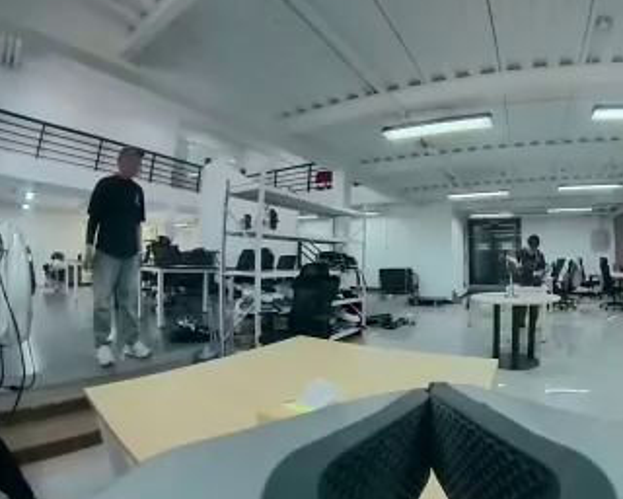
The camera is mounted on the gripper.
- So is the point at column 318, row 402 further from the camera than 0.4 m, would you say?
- yes
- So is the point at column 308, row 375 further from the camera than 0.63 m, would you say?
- yes
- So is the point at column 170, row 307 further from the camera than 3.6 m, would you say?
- yes
